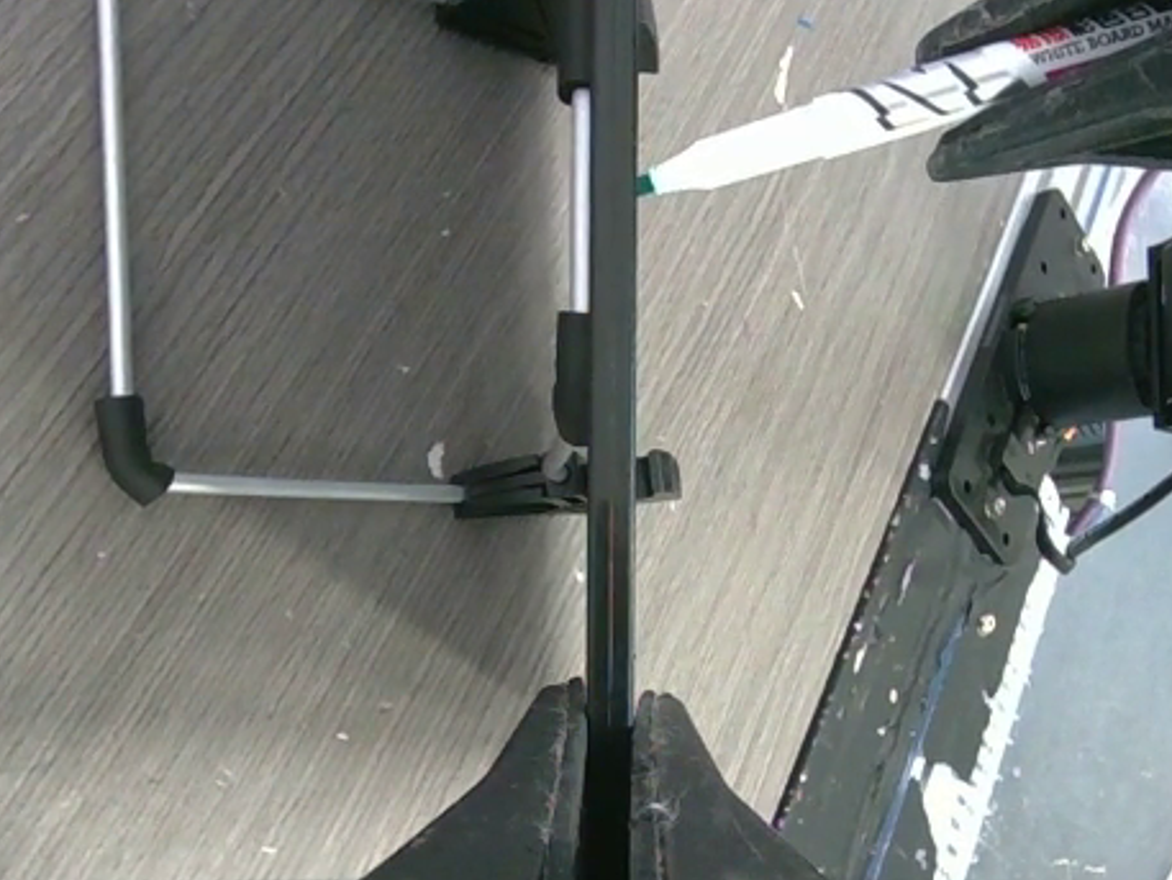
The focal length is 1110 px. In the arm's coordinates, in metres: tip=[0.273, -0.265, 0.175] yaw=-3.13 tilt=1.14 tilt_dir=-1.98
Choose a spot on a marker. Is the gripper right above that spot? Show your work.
Marker: pixel (865, 116)
Where the gripper would land: (175, 704)
Gap right in the image ≈ 0.047 m
Gap up in the image ≈ 0.097 m
Image right, in the arm's axes = (cos(yaw), sin(yaw)) = (cos(-3.13), sin(-3.13)) = (-1.000, -0.012)
Image up, in the arm's axes = (-sin(yaw), cos(yaw)) = (0.012, -1.000)
Move = gap right · image right + gap up · image up = 0.047 · (-1.000, -0.012) + 0.097 · (0.012, -1.000) = (-0.046, -0.098) m
Target = tip + move = (0.273, -0.265) + (-0.046, -0.098) = (0.227, -0.363) m
Length of the move = √((-0.046)² + (-0.098)²) = 0.108 m
Lined up (within 0.02 m)? 0.108 ≥ 0.02, so no
